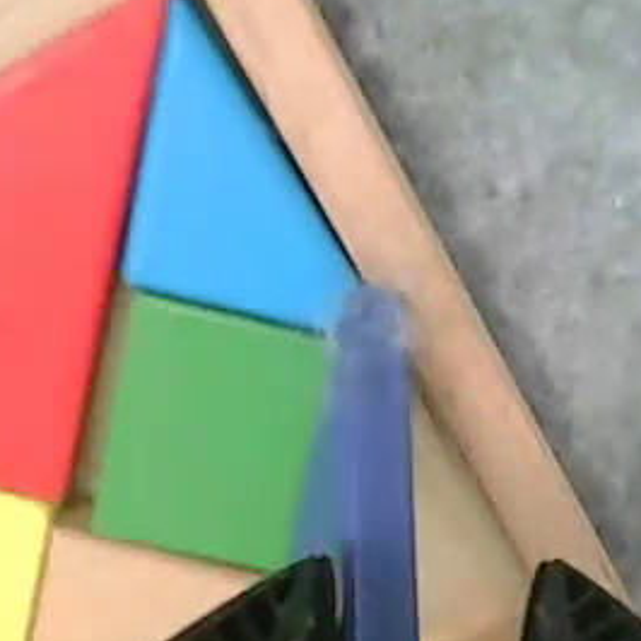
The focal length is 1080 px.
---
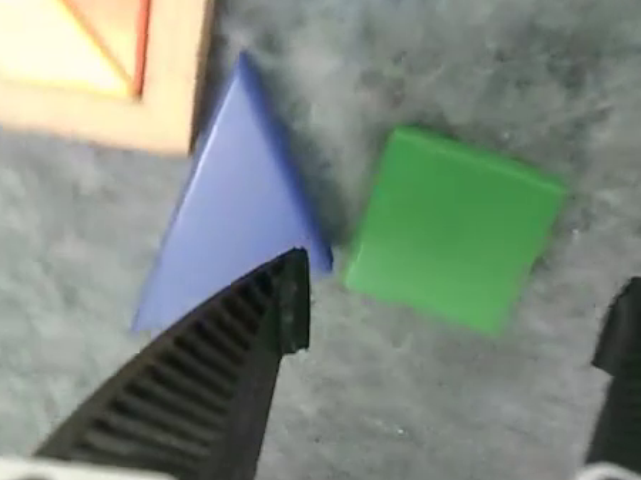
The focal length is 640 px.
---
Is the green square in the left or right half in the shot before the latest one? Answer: left
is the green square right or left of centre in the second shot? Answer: right
